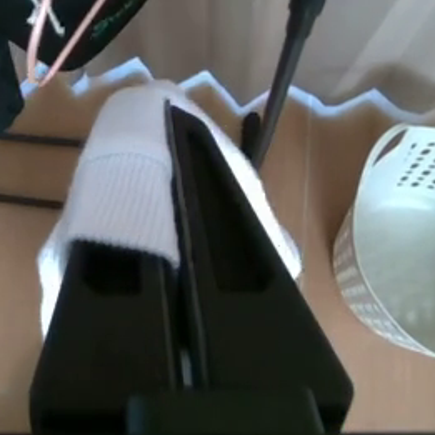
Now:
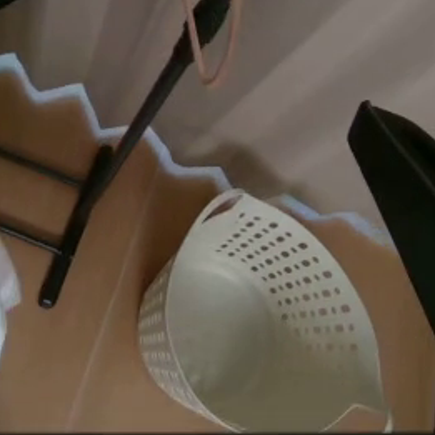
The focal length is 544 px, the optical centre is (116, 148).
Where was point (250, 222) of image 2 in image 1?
[426, 149]
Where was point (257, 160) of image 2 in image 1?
[413, 73]
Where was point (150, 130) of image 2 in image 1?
[293, 88]
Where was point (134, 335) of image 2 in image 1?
[334, 288]
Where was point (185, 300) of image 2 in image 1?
[379, 241]
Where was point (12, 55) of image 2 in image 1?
[136, 60]
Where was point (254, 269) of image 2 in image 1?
out of view
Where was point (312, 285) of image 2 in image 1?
out of view
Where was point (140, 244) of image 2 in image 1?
[315, 197]
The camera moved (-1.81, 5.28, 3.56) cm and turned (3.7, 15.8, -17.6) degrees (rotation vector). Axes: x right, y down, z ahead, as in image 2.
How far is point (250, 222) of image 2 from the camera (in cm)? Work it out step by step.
Same point in image 1: (426, 149)
Lens distortion: small
Corrected for the turn = (426, 149) rotated by (-3.7, -15.8, 17.6) degrees = (236, 245)
Disparity in y = 245 − 222 = 23 px
Pixels from centre = 245 − 148 = 97 px
Depth = (focal length × move down − pixels from centre × move ahead) / disparity = (544 × 5.28 − 97 × 3.56) / 23 = (2872.32 − 345.32) / 23 = 2527 / 23 = 109.9 cm
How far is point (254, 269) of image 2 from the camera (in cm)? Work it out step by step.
Same point in image 1: out of view, so can't triangulate
Depth ≈ 124.0 cm
